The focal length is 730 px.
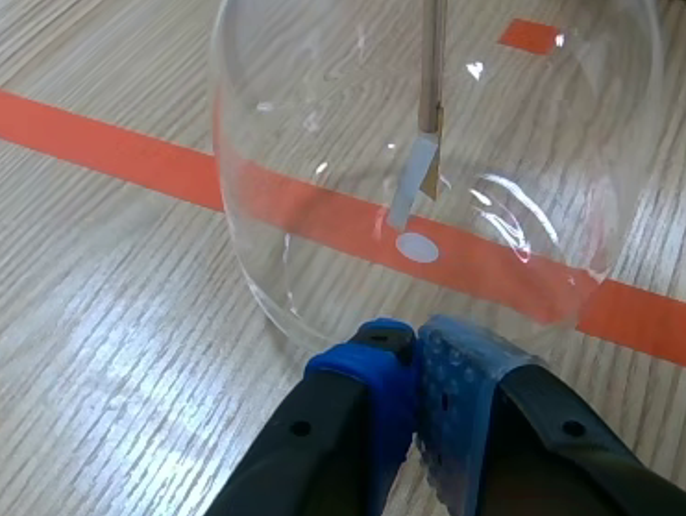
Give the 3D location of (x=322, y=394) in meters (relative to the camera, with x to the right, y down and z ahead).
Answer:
(-0.003, 0.023, 0.119)

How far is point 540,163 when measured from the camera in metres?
0.223

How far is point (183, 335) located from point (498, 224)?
9.2cm

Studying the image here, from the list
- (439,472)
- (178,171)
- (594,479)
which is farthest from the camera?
(178,171)

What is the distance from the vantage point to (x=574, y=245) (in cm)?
20.0

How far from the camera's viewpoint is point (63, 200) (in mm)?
221

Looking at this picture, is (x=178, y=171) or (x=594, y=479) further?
(x=178, y=171)

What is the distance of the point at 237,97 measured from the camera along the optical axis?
24.8 cm

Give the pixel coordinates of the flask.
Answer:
[439,141]

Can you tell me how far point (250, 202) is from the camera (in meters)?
0.215

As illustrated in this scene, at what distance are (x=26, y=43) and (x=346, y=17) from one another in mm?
118

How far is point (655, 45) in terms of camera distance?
260mm

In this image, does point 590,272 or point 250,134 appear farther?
point 250,134

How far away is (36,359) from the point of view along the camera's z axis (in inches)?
7.24

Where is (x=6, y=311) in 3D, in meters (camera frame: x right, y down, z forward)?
(-0.090, 0.014, 0.194)

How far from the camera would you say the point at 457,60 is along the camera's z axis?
26.0 cm

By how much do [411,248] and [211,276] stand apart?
0.181 feet

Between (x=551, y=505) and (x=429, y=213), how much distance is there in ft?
0.390
